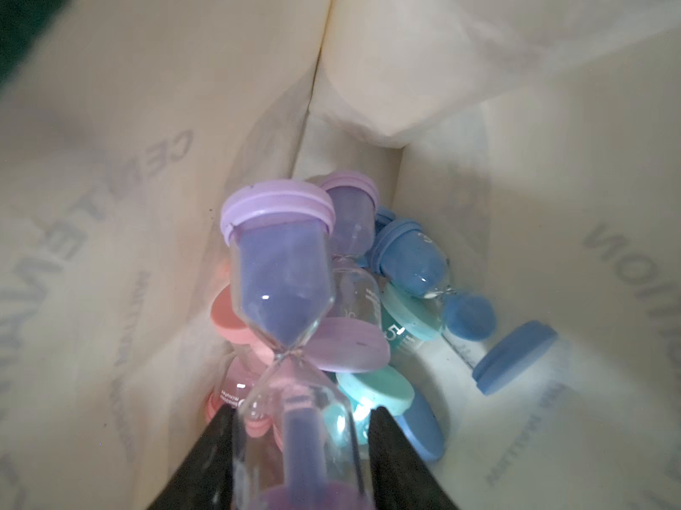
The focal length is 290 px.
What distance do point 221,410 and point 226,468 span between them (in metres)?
0.016

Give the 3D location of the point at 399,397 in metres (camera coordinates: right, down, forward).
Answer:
(0.030, 0.072, 0.158)

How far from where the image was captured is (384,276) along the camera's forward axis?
19.6cm

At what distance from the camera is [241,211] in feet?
0.311

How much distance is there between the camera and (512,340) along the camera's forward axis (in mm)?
144

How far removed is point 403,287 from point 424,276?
0.014m

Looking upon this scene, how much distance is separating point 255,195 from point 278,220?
11 millimetres

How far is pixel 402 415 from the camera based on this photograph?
0.553ft

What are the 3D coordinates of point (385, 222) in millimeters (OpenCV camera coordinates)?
(29, -21, 201)

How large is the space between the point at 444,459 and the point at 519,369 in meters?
0.071

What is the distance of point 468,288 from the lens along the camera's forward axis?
0.181 m

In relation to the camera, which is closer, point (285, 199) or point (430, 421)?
point (285, 199)

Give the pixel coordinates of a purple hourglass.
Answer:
(281, 283)

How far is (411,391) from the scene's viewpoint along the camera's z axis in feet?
0.553

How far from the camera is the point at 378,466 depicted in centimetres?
8.3

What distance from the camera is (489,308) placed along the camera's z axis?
0.543 ft
